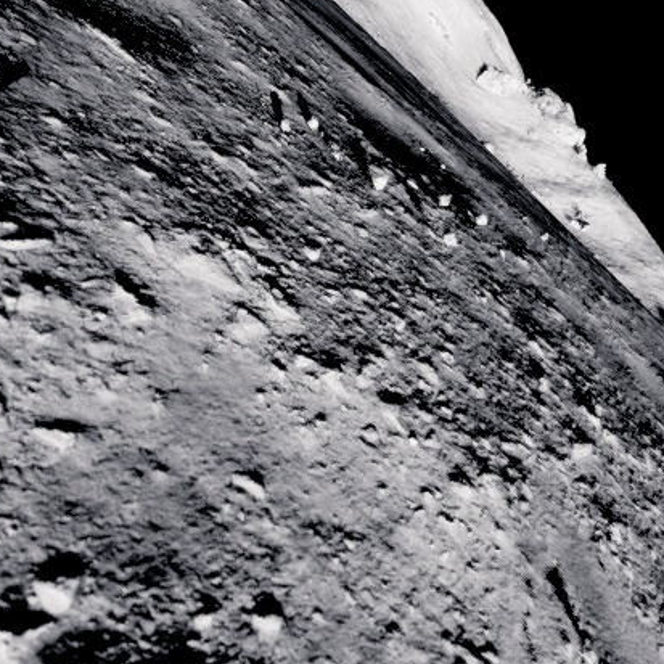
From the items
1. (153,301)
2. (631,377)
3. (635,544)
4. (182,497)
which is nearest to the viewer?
(182,497)

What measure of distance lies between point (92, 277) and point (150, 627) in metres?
0.51

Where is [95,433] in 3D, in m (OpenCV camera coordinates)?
(-0.31, 0.13, 0.64)

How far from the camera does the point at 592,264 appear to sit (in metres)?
4.95

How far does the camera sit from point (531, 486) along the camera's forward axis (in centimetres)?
125

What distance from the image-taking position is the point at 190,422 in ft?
2.43

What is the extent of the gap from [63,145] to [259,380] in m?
0.57

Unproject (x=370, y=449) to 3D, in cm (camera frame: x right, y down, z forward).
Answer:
(7, 22, 96)

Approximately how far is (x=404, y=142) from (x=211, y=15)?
3.66 feet

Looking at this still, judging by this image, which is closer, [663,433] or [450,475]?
[450,475]

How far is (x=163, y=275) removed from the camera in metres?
0.88

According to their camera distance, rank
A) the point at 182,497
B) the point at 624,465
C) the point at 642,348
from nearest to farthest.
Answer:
the point at 182,497 < the point at 624,465 < the point at 642,348

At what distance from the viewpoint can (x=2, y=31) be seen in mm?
995

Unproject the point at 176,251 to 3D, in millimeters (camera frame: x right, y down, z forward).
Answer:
(-293, -150, 938)

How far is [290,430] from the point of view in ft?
2.81

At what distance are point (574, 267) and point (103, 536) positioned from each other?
145 inches

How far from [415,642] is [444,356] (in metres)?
0.74

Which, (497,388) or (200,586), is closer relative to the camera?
(200,586)

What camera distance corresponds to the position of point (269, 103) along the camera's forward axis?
1.65 meters

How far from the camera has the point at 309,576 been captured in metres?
0.72

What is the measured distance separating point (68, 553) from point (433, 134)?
11.0 feet

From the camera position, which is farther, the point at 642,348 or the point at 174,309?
the point at 642,348

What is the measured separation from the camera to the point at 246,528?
70 centimetres
